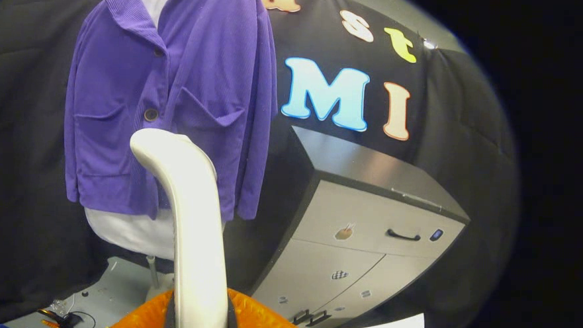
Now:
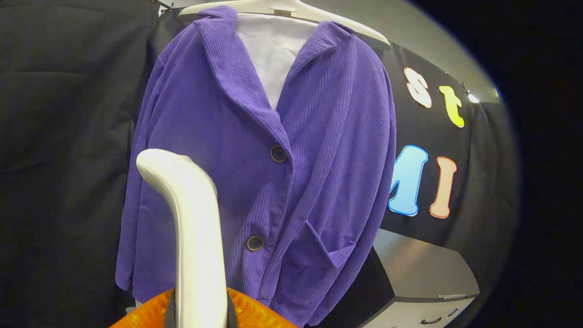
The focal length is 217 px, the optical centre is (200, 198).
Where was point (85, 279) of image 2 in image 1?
[61, 227]
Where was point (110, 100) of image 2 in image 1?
[61, 64]
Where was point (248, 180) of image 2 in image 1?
[140, 75]
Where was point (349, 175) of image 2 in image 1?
[221, 59]
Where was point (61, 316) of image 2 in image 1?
[46, 271]
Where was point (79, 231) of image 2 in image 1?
[48, 180]
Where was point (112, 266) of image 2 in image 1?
[83, 211]
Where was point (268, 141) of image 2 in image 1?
[147, 47]
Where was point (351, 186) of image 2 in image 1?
[225, 66]
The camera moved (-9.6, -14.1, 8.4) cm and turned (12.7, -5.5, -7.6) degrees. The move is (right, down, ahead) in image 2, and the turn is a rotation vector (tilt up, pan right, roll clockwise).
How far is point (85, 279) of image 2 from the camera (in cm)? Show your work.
Match in image 1: (61, 227)
Lens distortion: too large to triangulate
Depth by eye ≈ 80.7 cm
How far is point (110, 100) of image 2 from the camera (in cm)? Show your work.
Match in image 1: (61, 64)
Lens distortion: too large to triangulate
Depth by eye ≈ 70.4 cm
